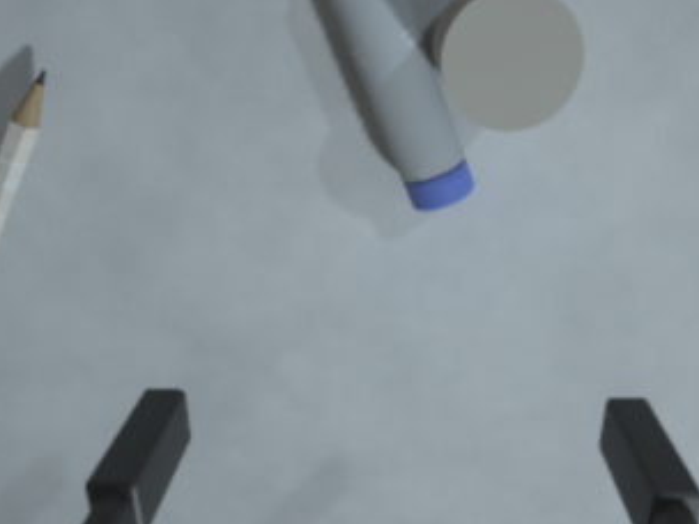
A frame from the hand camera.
In this image, the depth of the marker at pixel x=385, y=40 is roughly 0.147 m.
The distance between the lens and the cylinder at pixel x=509, y=56 is 0.127 m.
In this photo, of the spot at pixel x=1, y=389 and the spot at pixel x=596, y=65, the more distant one is the spot at pixel x=1, y=389.
